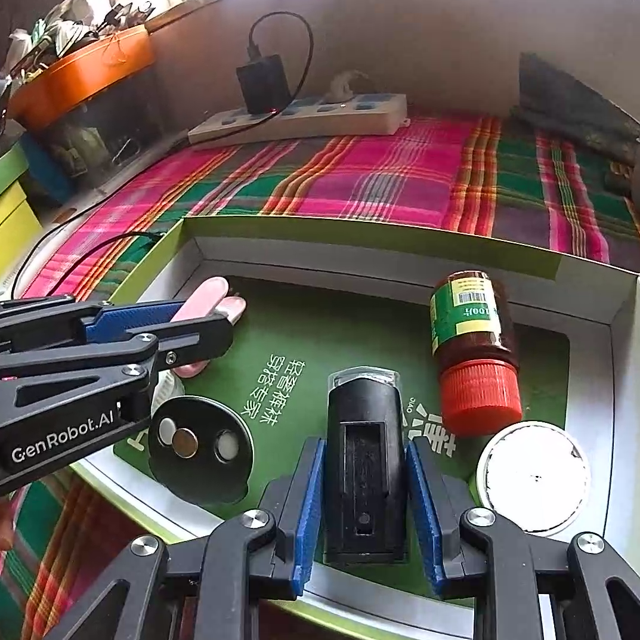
Q1. Suppose the black disc located at column 201, row 448 gets flicked horizontally so it leaves the picture as soon as possible. Does it go left or right?
a. right
b. left
A1. b.

Q2. If I want a cropped picture showing the brown bottle located at column 476, row 350 without the black disc located at column 201, row 448, should I cut from the left or right side?
a. left
b. right
A2. a.

Q3. Pushing the brown bottle located at column 476, row 350 leftward: does that bring it nearer the image centre?
a. yes
b. no
A3. a.

Q4. Which side of centre would the white disc located at column 535, row 478 appear on in a copy of this photo wrongly mirrored left-to-right once, right or left?
a. left
b. right
A4. a.

